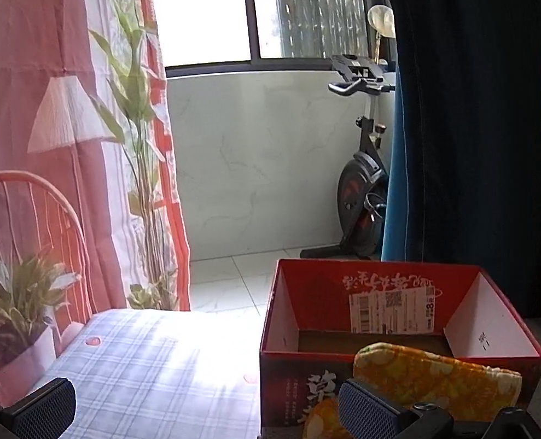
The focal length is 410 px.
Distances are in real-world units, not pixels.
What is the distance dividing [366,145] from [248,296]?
902 mm

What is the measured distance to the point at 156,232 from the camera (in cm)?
99.6

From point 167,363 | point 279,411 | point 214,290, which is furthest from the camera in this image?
point 214,290

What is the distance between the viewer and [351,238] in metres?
2.077

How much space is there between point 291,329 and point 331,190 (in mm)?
1839

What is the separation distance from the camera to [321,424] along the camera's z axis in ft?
1.113

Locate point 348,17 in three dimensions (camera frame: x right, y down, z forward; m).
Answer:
(0.505, -1.236, 2.247)

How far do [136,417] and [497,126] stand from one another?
0.662 m

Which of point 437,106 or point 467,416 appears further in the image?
point 437,106

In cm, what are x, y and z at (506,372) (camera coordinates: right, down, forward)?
(23.0, 13.0, 32.2)

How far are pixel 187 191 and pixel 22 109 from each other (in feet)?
5.415

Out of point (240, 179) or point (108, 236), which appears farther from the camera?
point (240, 179)

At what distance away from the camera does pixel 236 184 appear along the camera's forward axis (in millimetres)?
2200

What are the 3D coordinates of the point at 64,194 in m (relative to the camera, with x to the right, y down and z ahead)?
(-0.332, -0.050, 0.610)

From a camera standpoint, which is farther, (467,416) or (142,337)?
(142,337)

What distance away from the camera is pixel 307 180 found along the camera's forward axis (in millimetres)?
2288

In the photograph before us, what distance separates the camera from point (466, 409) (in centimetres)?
32.6

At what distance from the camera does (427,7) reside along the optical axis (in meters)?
0.537

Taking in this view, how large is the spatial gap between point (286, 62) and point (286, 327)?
1.918 m

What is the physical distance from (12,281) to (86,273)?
208 mm

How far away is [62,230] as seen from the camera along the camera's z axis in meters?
0.600

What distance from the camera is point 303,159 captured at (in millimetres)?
2252

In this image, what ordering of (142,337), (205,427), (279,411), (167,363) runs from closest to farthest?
1. (279,411)
2. (205,427)
3. (167,363)
4. (142,337)
